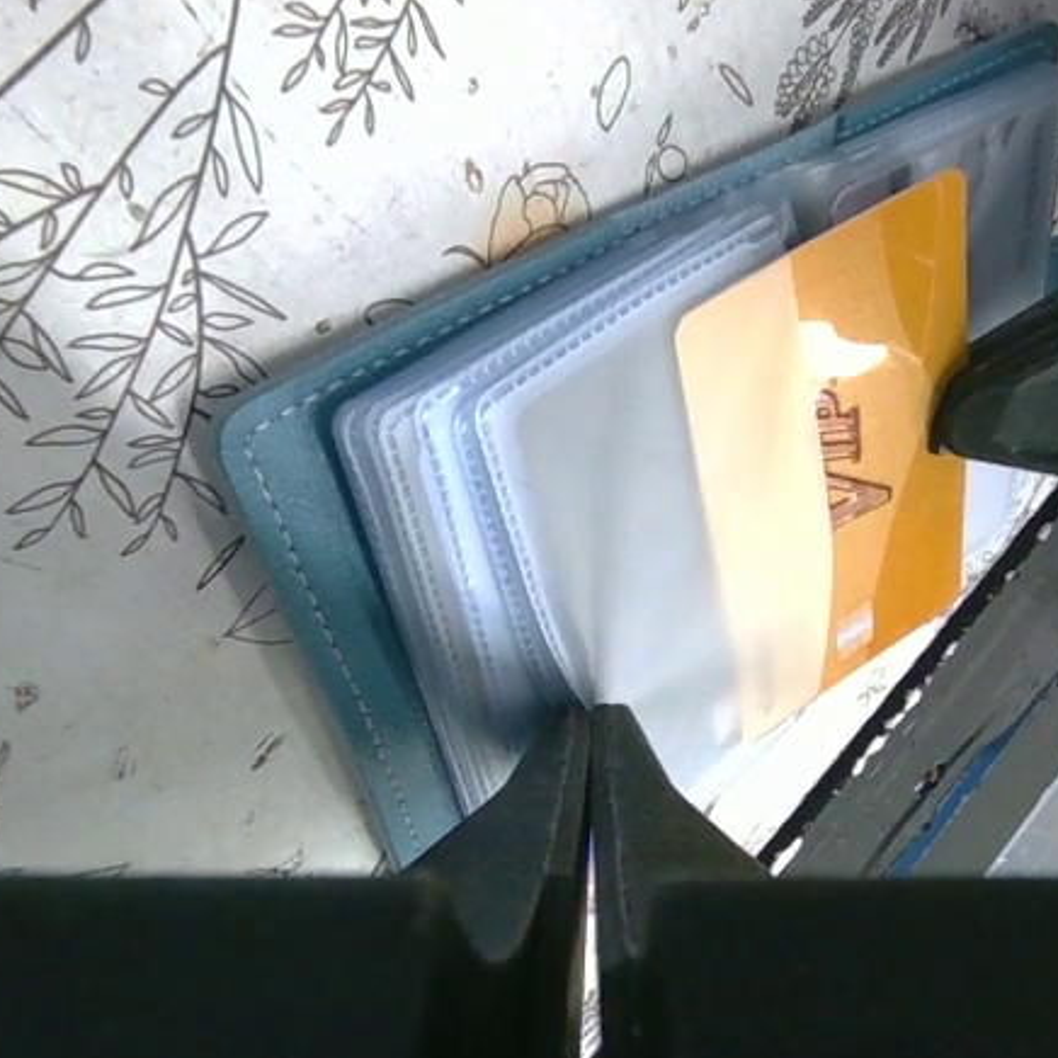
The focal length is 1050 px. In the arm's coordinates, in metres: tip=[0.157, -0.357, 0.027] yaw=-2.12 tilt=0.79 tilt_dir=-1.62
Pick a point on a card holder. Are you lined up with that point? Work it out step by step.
Card holder: pixel (280, 450)
Spot straight below the gripper: (528, 667)
Error right in the picture ≈ -0.035 m
Error up in the picture ≈ 0.046 m
Picture right, in the arm's axes = (cos(yaw), sin(yaw)) = (cos(-2.12), sin(-2.12)) = (-0.522, -0.853)
Picture up, in the arm's axes = (-sin(yaw), cos(yaw)) = (0.853, -0.522)
Move = error right · picture right + error up · picture up = -0.035 · (-0.522, -0.853) + 0.046 · (0.853, -0.522) = (0.058, 0.006) m
Target = tip + move = (0.157, -0.357) + (0.058, 0.006) = (0.215, -0.351) m
Length of the move = √(0.058² + 0.006²) = 0.058 m
Lined up (within 0.02 m)? 0.058 ≥ 0.02, so no
